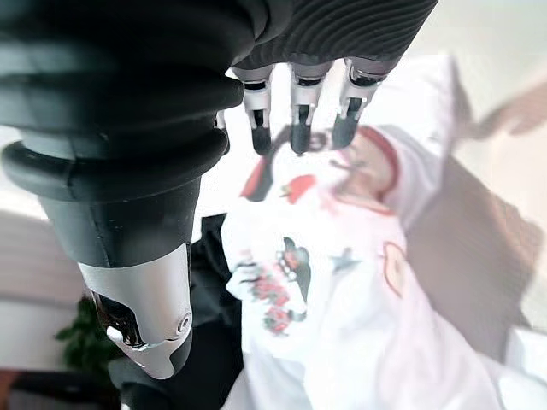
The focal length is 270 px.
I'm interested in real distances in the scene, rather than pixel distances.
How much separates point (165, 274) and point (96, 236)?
19 millimetres

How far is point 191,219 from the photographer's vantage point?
0.224 ft

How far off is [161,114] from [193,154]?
11 mm

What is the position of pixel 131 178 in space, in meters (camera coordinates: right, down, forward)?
(-0.024, -0.007, 0.050)

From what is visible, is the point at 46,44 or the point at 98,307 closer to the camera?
the point at 46,44

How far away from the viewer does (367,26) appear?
7.6cm

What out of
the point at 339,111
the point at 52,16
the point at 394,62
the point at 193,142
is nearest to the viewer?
the point at 52,16

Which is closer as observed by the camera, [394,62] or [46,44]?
[46,44]

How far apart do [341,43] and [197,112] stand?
5.7cm

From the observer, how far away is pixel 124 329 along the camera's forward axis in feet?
0.244

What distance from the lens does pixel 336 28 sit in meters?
0.076

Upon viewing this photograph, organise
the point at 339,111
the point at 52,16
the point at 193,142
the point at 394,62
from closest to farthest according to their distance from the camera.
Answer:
the point at 52,16 → the point at 193,142 → the point at 394,62 → the point at 339,111

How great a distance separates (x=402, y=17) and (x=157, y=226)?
0.276 feet

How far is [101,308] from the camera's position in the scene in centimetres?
7.2

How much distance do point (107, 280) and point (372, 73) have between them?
0.125m

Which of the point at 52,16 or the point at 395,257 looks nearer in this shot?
the point at 52,16

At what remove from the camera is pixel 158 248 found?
0.064 meters

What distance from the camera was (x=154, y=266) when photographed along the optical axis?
0.216 ft

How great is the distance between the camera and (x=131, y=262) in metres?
0.063

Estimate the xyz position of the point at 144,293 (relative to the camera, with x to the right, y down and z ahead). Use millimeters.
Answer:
(-29, 19, 69)

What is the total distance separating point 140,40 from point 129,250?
1.61 inches

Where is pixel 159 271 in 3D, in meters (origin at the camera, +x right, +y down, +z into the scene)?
(-0.025, 0.013, 0.067)

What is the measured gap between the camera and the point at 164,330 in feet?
0.256
